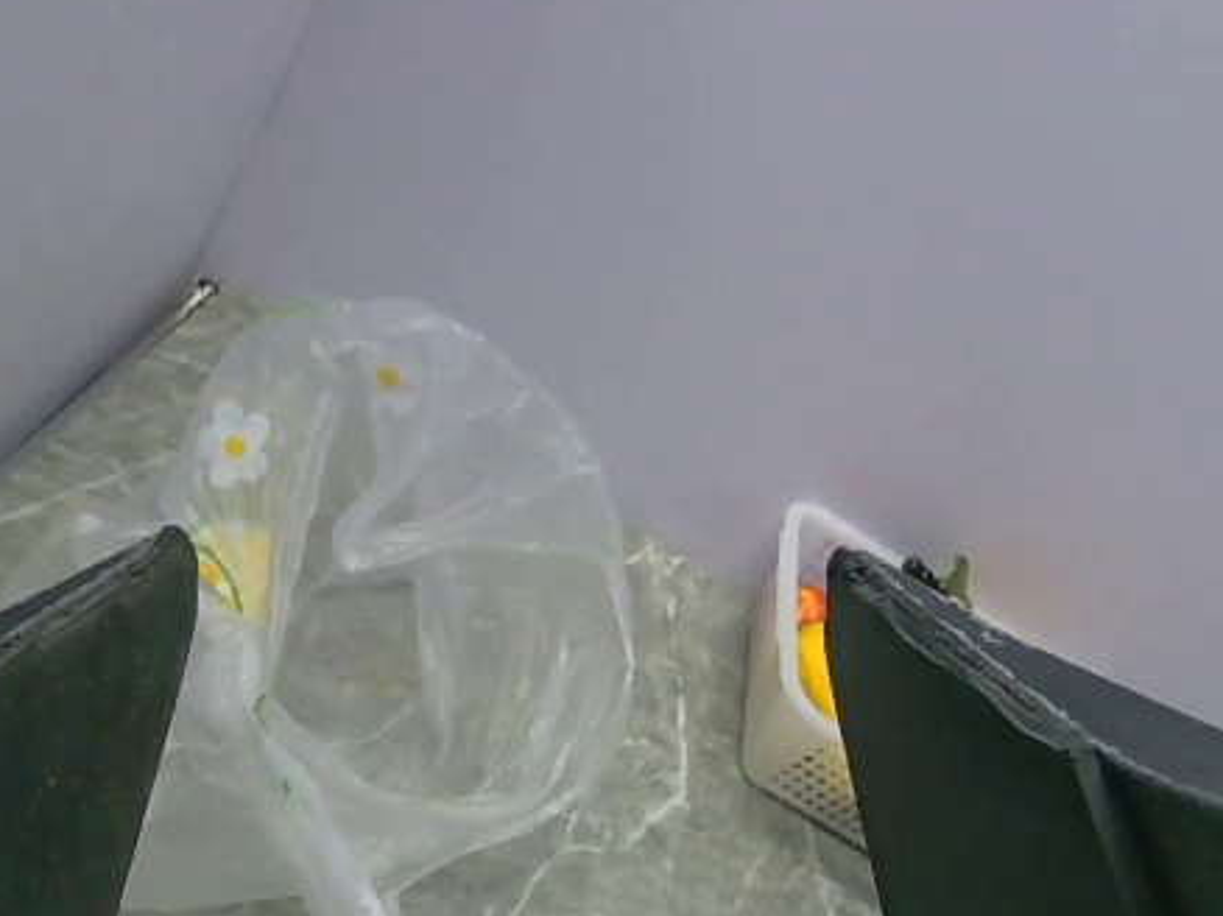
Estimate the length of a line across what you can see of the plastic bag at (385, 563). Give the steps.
Physical span: about 30.3 cm
Opposite edges: (149, 908), (519, 369)
Apparent span = sqrt((519 - 149)^2 + (908 - 369)^2) = 654 px
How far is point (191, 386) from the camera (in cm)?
77.3
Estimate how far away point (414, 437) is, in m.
0.519
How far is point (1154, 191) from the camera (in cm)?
74.7
